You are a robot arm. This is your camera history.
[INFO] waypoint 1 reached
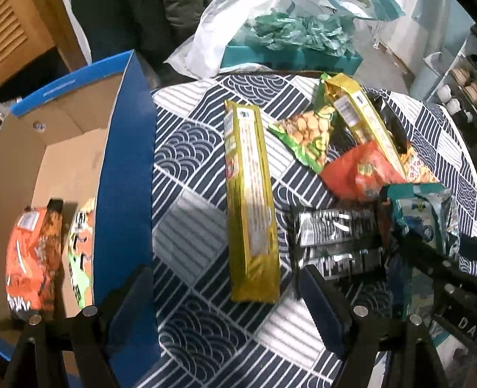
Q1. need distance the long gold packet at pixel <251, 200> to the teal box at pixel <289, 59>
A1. 35.8 cm

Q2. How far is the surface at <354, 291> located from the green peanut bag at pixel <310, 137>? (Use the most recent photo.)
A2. 17.5 cm

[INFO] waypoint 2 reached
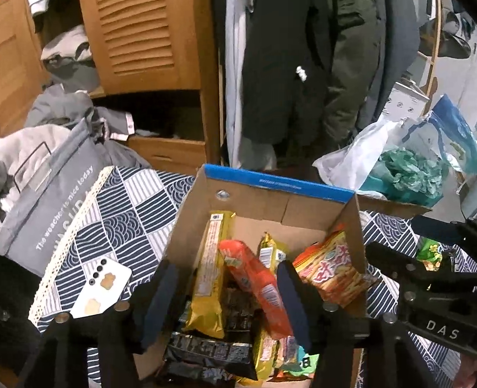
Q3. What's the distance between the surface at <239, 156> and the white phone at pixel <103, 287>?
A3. 55.2 cm

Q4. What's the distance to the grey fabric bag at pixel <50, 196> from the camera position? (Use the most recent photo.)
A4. 30.6 cm

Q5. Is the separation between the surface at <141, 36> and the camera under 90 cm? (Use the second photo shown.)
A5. yes

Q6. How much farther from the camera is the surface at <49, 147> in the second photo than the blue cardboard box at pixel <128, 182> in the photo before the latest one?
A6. 15.9 cm

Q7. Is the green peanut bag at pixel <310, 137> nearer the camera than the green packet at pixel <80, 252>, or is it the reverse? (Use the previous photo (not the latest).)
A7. the green packet

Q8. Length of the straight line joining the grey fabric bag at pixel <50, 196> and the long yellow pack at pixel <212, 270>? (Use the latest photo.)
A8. 35.8 cm

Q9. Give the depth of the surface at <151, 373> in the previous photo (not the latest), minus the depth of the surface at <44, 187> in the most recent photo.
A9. -14.4 cm

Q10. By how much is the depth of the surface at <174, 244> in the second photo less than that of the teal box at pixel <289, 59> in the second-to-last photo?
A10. 14.0 cm

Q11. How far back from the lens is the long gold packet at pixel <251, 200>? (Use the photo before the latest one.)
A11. 18.0 cm

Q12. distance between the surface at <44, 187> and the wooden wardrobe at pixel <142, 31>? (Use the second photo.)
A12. 48.2 cm

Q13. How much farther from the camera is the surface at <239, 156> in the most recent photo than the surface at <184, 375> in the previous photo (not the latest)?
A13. 55.5 cm

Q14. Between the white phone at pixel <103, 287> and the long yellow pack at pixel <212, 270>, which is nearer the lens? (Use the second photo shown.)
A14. the long yellow pack

